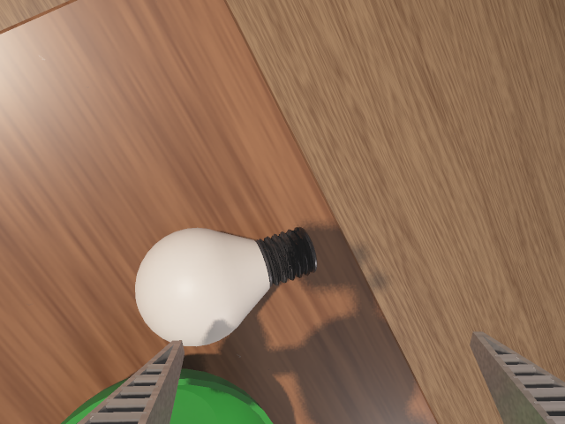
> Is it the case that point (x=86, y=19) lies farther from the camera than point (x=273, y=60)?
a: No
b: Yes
a
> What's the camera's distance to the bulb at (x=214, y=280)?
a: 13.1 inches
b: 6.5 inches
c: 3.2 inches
b
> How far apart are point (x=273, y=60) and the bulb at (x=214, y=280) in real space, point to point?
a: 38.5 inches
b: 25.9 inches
a
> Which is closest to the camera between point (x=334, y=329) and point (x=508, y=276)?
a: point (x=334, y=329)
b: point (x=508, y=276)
a
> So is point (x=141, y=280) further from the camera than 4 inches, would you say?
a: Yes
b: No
a
